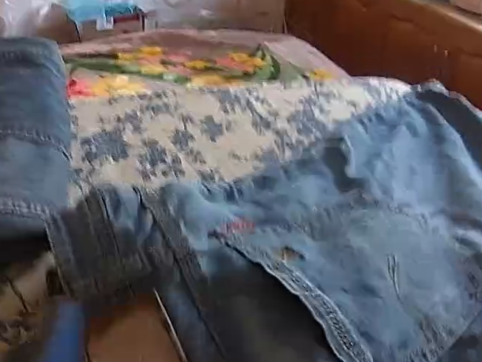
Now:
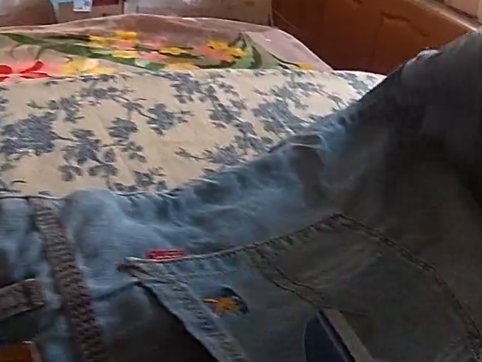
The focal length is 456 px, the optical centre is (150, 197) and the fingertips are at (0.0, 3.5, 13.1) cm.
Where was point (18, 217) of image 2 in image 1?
[132, 203]
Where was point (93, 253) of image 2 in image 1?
[191, 225]
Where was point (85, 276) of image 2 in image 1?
[189, 241]
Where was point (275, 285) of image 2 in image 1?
[321, 243]
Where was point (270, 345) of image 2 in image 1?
[323, 278]
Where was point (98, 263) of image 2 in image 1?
[196, 232]
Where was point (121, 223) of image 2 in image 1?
[205, 204]
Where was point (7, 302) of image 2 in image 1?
[136, 266]
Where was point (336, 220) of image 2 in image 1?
[362, 197]
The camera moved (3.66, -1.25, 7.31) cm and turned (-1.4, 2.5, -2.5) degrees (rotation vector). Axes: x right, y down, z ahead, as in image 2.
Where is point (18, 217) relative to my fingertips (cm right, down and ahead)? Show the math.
Same point in image 1: (132, 203)
Lens distortion: small
With the camera's turn undone = (132, 203) rotated by (1.4, -2.5, 2.5) degrees = (112, 191)
Disparity in x = 112 - 18 = 94 px
Pixels from centre = 112 - 150 = -38 px
Depth = (focal length * move right - pixels from centre * move ahead) / disparity = (456 * 3.66 - (-38) * 7.31) / 94 = (1668.96 - (-277.78)) / 94 = 1946.74 / 94 = 20.7 cm
Right of the camera = (x - centre x) * depth / focal length = (18 - 150) * 20.7 / 456 = -6.0 cm
Down from the camera = (y - centre y) * depth / focal length = (217 - 197) * 20.7 / 456 = 0.9 cm
Offset = (right, down, depth) - fingertips = (-6.0, 0.9, 20.7) - (0.0, 3.5, 13.1) = (-6.0, -2.6, 7.6) cm
Would closing now pinch that exact spot? no
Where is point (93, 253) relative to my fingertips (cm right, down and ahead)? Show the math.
Same point in image 1: (191, 225)
Lens distortion: small
With the camera's turn undone = (191, 225) rotated by (1.4, -2.5, 2.5) degrees = (170, 215)
Disparity in x = 170 - 93 = 77 px
Pixels from centre = 170 - 150 = 20 px
Depth = (focal length * move right - pixels from centre * move ahead) / disparity = (456 * 3.66 - 20 * 7.31) / 77 = (1668.96 - 146.2) / 77 = 1522.76 / 77 = 19.8 cm
Right of the camera = (x - centre x) * depth / focal length = (93 - 150) * 19.8 / 456 = -2.5 cm
Down from the camera = (y - centre y) * depth / focal length = (253 - 197) * 19.8 / 456 = 2.4 cm
Offset = (right, down, depth) - fingertips = (-2.5, 2.4, 19.8) - (0.0, 3.5, 13.1) = (-2.5, -1.1, 6.7) cm
Would closing now pinch that exact spot? no
